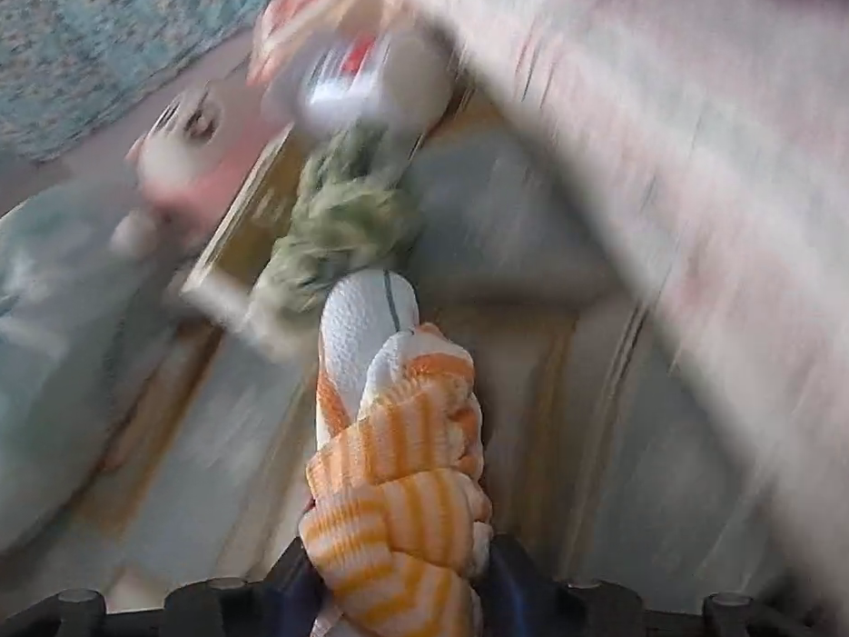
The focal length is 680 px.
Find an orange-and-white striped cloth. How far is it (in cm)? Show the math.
Position in the image: (398, 527)
Opposite edges: (301, 523), (488, 544)
Size in the image = √((488 − 301)² + (544 − 523)²) = 188 px
Real size ≈ 3.4 cm
Depth = focal length × real size / size in the image = 680 × 3.4 / 188 = 12.3 cm
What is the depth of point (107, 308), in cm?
32.1
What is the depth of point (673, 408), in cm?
15.1
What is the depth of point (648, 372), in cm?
16.0
